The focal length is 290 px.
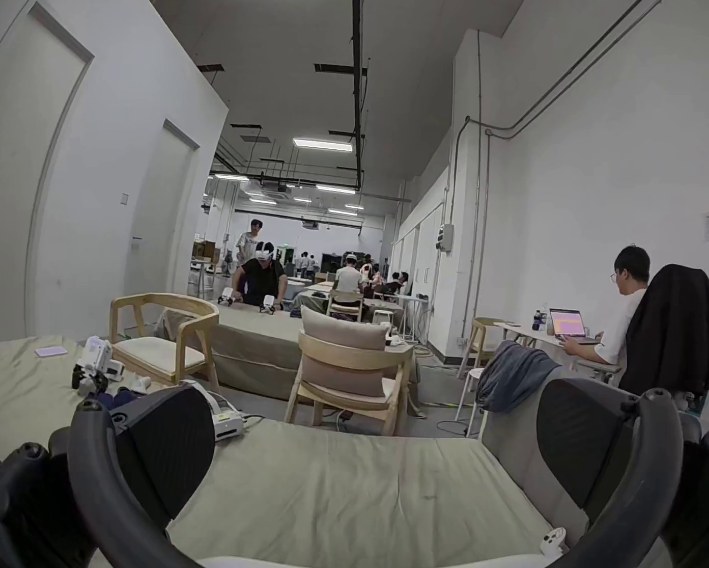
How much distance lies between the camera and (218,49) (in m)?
4.411

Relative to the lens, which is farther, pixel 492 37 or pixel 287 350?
pixel 492 37

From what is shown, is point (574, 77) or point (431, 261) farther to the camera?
point (431, 261)

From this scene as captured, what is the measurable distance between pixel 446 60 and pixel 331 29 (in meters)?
2.324

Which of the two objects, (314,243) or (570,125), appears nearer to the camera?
(570,125)

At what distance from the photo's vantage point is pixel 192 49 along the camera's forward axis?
430.8 cm

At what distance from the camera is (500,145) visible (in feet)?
11.098

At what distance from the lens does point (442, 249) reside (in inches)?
156.86

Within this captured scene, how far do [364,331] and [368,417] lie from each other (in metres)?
1.096

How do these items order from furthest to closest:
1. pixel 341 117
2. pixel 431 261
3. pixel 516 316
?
1. pixel 341 117
2. pixel 431 261
3. pixel 516 316

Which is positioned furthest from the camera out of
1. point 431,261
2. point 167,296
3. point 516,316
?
point 431,261

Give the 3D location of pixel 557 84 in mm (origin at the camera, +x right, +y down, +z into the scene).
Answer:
(2197, -2098, 2081)

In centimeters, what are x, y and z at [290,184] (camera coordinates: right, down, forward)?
(-186.2, -277.7, 779.4)

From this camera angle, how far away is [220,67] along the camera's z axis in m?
5.100

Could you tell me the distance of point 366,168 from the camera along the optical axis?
8.434m

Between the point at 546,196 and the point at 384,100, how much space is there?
5181mm

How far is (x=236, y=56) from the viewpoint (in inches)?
186.00

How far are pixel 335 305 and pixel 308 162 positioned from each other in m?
5.506

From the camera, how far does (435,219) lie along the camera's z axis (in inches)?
196.32

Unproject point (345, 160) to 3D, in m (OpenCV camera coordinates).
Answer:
(-0.311, -3.665, 8.137)

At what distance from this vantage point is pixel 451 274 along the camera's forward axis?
3.764 meters

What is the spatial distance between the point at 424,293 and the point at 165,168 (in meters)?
4.410

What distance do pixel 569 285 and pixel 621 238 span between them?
0.699m
